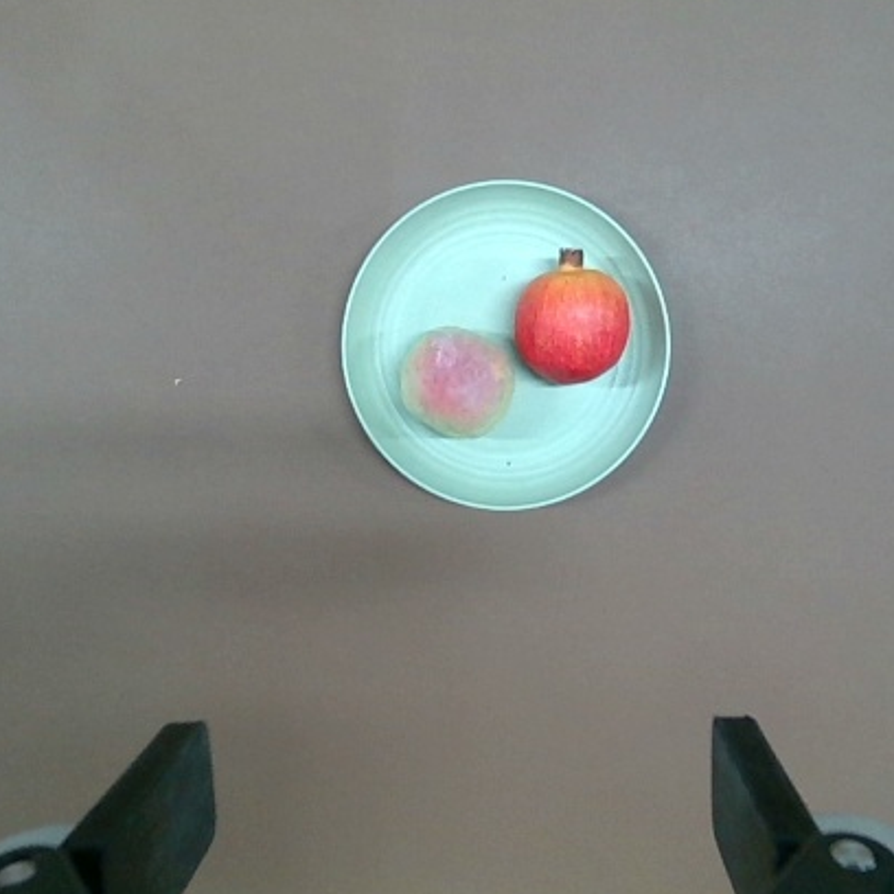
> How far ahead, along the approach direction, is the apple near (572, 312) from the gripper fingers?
380 mm
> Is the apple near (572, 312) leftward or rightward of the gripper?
right
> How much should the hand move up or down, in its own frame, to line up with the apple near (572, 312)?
up 88 mm
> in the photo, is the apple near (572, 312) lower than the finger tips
no
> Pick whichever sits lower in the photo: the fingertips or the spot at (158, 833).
the spot at (158, 833)
